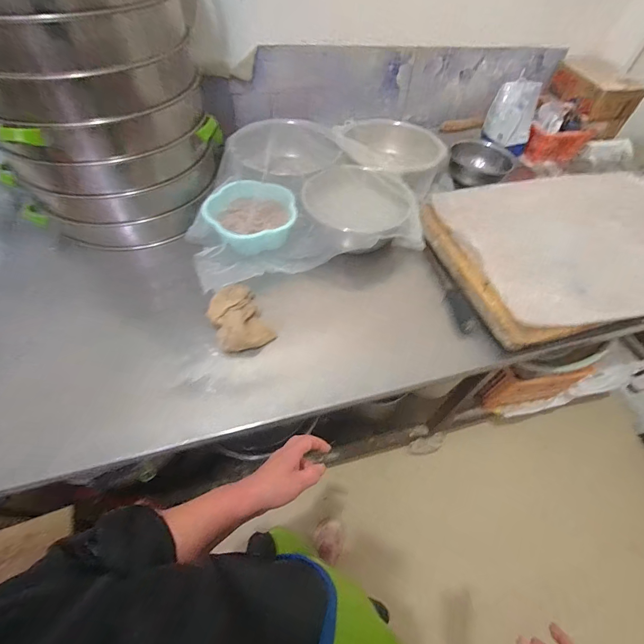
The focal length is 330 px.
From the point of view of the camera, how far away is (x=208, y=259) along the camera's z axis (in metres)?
0.97

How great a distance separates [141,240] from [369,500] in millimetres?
1334

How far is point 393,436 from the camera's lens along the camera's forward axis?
4.179 ft

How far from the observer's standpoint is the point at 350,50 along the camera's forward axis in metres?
1.30

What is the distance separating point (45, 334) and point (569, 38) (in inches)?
97.67

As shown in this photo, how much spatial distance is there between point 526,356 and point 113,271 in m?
1.24

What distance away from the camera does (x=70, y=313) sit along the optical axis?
99.9cm

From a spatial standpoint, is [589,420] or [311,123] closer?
[311,123]

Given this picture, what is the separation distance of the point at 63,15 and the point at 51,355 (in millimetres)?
851

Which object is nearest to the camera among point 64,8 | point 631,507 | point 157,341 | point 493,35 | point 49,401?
point 64,8

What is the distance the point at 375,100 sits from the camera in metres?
1.44

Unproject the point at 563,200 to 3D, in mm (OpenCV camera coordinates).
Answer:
(746, -376, 1016)

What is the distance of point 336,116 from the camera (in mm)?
1458

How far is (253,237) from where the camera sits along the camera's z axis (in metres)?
0.91

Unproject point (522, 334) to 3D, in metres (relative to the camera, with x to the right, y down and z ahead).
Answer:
(0.479, 0.031, 0.785)

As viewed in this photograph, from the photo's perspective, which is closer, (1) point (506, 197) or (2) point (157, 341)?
(1) point (506, 197)

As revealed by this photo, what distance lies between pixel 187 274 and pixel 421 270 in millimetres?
801

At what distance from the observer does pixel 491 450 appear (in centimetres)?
159.7

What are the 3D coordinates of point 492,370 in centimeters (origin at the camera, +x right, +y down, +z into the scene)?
(44.5, 12.7, 85.9)

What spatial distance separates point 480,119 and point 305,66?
0.91 metres

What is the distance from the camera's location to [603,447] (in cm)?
153.0

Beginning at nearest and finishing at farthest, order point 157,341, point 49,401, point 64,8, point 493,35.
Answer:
1. point 64,8
2. point 49,401
3. point 157,341
4. point 493,35

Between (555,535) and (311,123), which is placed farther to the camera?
(555,535)
